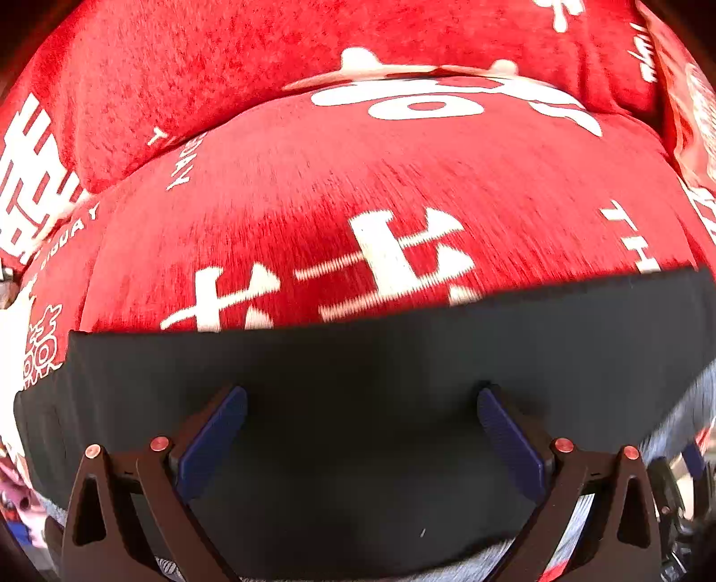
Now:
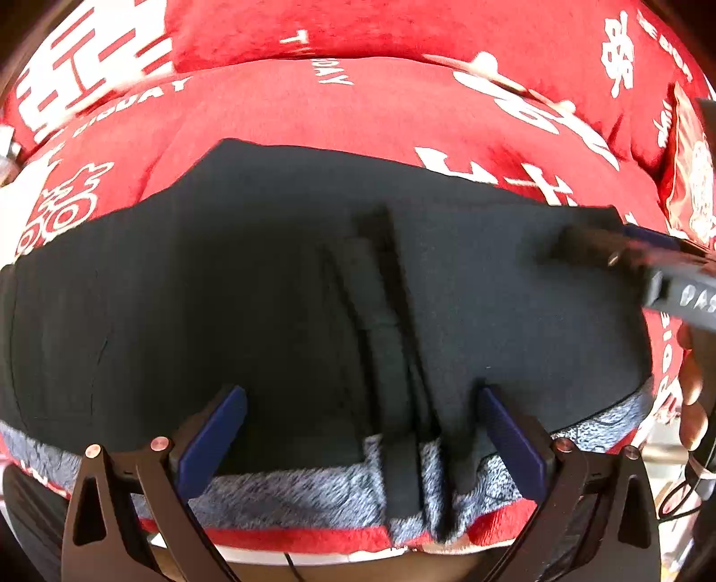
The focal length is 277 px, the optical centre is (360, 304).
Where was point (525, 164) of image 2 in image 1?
[356, 218]
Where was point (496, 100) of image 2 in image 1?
[375, 105]
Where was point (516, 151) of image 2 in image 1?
[348, 200]
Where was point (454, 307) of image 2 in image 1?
hidden
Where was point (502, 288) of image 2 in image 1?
hidden
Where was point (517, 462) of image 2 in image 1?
on the gripper
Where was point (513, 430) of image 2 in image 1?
on the gripper
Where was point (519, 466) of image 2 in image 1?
on the gripper
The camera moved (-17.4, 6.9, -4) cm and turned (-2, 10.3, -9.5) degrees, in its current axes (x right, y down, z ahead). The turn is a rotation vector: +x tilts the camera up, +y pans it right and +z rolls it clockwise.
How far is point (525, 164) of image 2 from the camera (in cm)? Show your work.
In image 1: (356, 218)
Lens distortion: too large to triangulate
Depth by eye: about 19.8 cm
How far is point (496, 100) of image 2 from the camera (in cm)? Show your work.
In image 1: (375, 105)
Lens distortion: too large to triangulate
Depth by eye: about 25.9 cm
